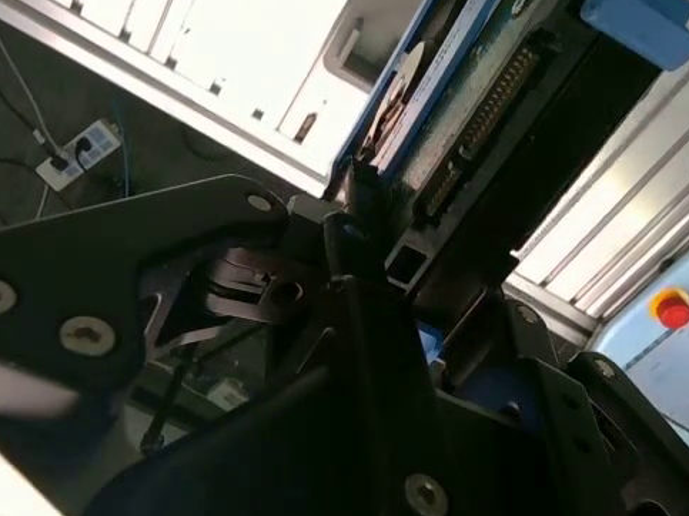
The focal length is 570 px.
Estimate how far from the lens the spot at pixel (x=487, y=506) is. 7.3 centimeters
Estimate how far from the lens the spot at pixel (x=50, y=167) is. 143.8 centimeters
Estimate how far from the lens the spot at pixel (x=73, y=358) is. 6.6 centimeters
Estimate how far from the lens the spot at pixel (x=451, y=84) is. 14.0 centimeters
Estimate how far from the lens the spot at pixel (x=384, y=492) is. 6.2 centimeters
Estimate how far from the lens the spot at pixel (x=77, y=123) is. 138.7 centimeters
